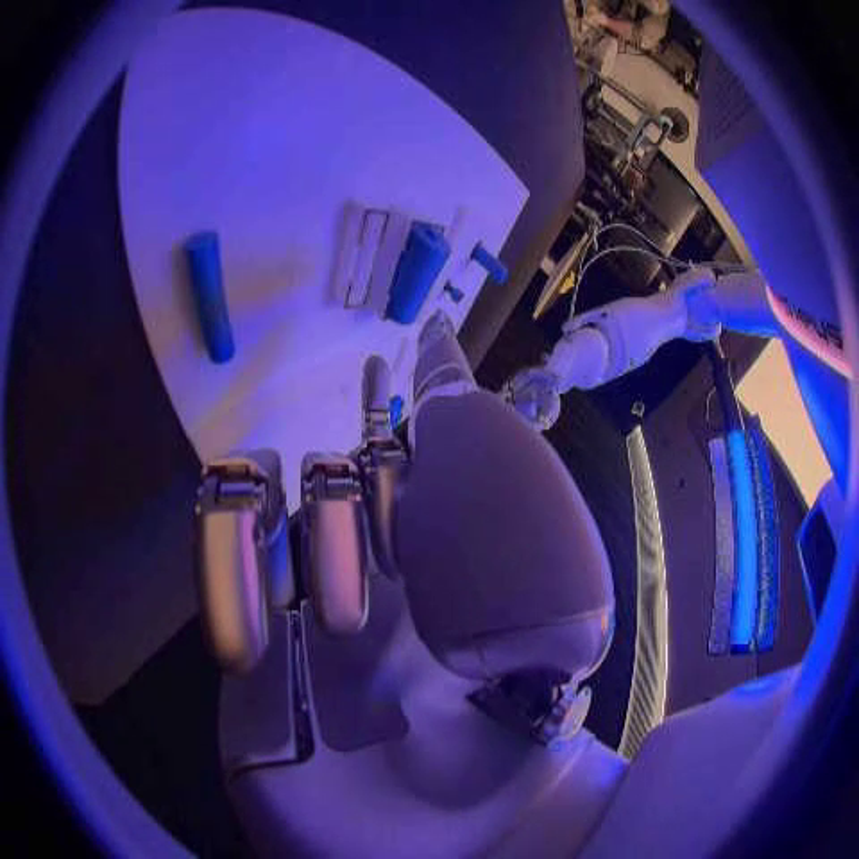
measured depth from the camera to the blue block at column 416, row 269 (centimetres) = 14.8
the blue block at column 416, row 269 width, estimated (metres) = 0.028
